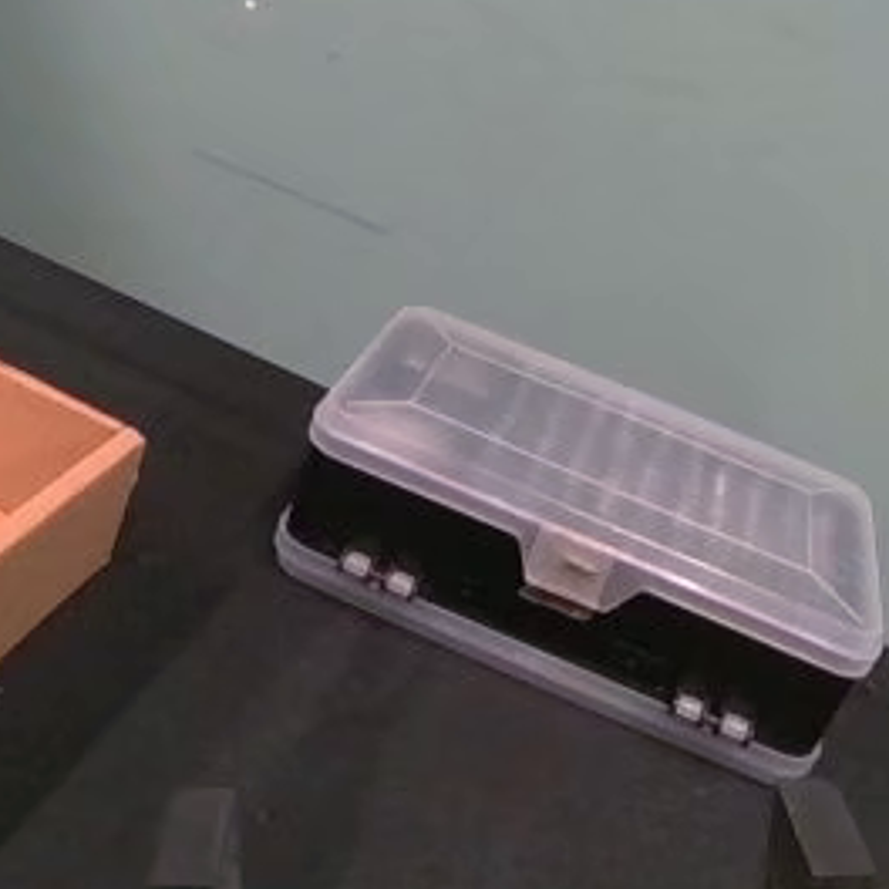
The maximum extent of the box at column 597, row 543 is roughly 151mm.
